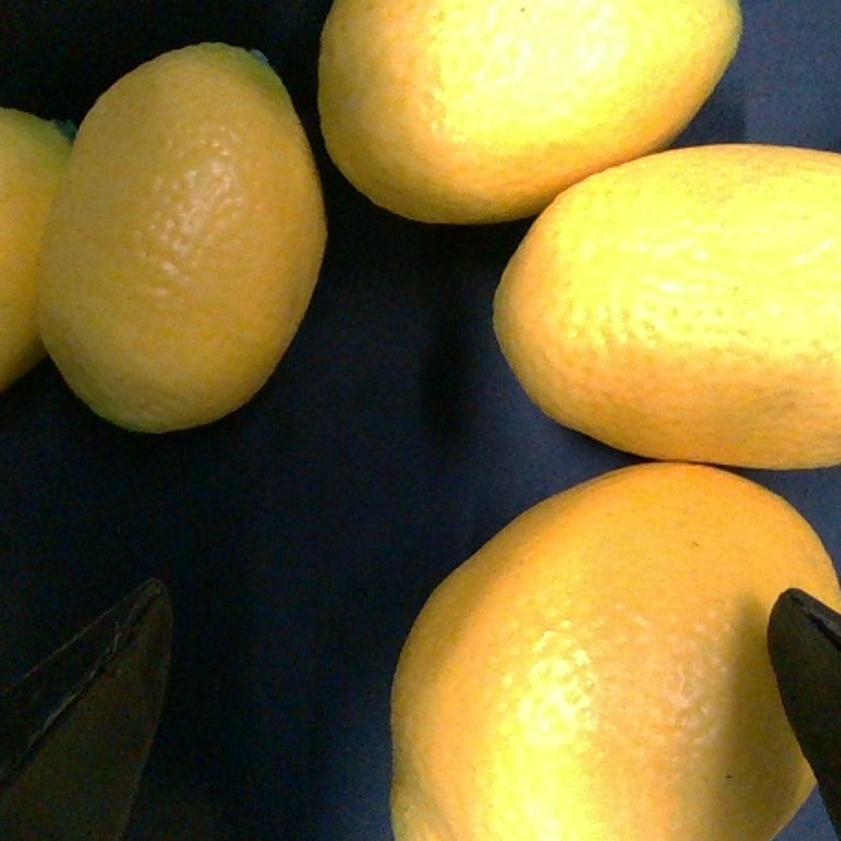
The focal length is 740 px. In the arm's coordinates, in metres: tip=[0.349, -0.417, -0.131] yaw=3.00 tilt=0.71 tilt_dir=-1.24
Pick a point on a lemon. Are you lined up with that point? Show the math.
Lemon: pixel (609, 685)
Spot straight below the gripper: (478, 610)
Error right in the image ≈ 0.018 m
Error up in the image ≈ -0.008 m
Image right, in the arm's axes = (cos(yaw), sin(yaw)) = (cos(3.00), sin(3.00)) = (-0.990, 0.141)
Image up, in the arm's axes = (-sin(yaw), cos(yaw)) = (-0.141, -0.990)
Move = error right × image right + error up × image up = 0.018 × (-0.990, 0.141) + (-0.008) × (-0.141, -0.990) = (-0.017, 0.010) m
Target = tip + move = (0.349, -0.417) + (-0.017, 0.010) = (0.332, -0.407) m
Distance to move = √((-0.017)² + 0.010²) = 0.01972 m
Lined up (within 0.02 m)? 0.01972 < 0.02, so yes
